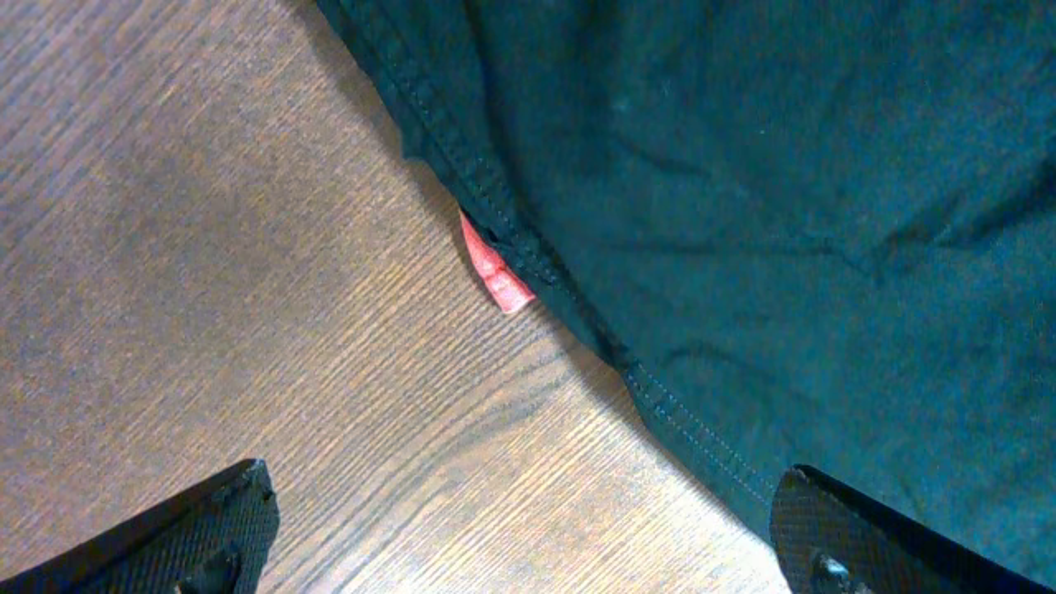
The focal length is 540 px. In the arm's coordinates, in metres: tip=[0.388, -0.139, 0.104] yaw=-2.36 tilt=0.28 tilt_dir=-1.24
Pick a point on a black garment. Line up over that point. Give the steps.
Black garment: pixel (749, 172)
Spot straight below the gripper: (488, 333)
Offset right in the picture ≈ 0.099 m
Offset up in the picture ≈ 0.062 m
Picture right, in the arm's axes = (cos(yaw), sin(yaw)) = (cos(-2.36), sin(-2.36)) = (-0.710, -0.704)
Picture up, in the arm's axes = (-sin(yaw), cos(yaw)) = (0.704, -0.710)
Move = offset right × picture right + offset up × picture up = 0.099 × (-0.710, -0.704) + 0.062 × (0.704, -0.710) = (-0.027, -0.114) m
Goal = tip + move = (0.388, -0.139) + (-0.027, -0.114) = (0.361, -0.253) m
Length of the move = √((-0.027)² + (-0.114)²) = 0.117 m
Lined up before moving (within 0.02 m)? 0.117 ≥ 0.02, so no
